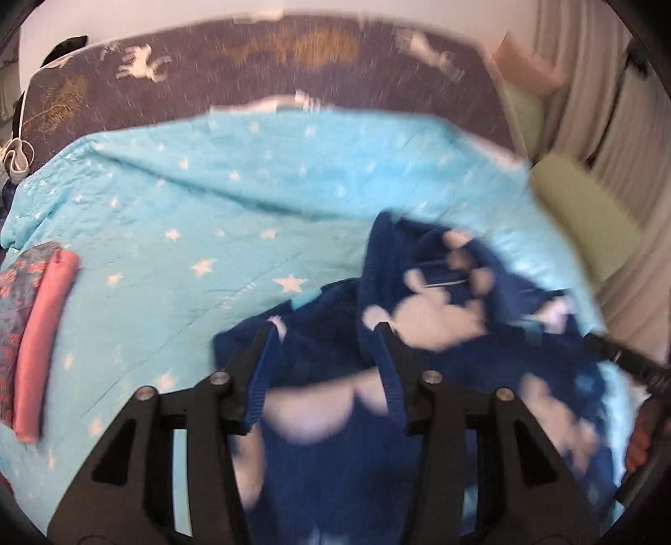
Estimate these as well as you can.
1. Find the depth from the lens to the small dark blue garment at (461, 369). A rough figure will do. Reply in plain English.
The z-distance from the camera to the small dark blue garment at (461, 369) is 15 centimetres.
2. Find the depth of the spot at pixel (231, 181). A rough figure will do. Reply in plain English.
The z-distance from the camera to the spot at pixel (231, 181) is 41 centimetres.
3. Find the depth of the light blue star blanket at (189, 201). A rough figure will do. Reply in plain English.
The z-distance from the camera to the light blue star blanket at (189, 201) is 39 centimetres.
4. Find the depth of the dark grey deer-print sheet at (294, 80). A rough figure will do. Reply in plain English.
The z-distance from the camera to the dark grey deer-print sheet at (294, 80) is 54 centimetres.
